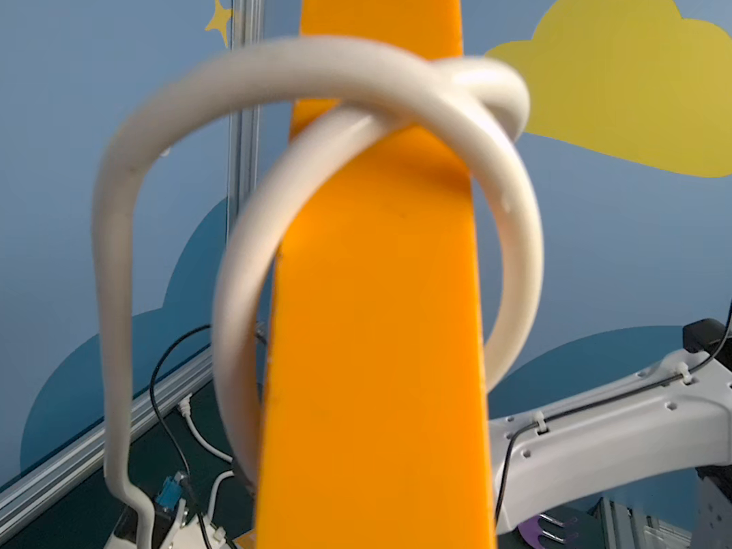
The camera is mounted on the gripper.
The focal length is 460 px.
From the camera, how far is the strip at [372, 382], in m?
0.059m or so.
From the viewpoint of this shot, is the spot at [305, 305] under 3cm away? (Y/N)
N
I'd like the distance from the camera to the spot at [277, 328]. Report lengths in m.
Estimated at 0.062m.
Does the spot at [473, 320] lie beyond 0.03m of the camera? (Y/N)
Y
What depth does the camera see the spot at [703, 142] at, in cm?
Roughly 56.8cm.
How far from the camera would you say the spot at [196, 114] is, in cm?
About 6.8cm.
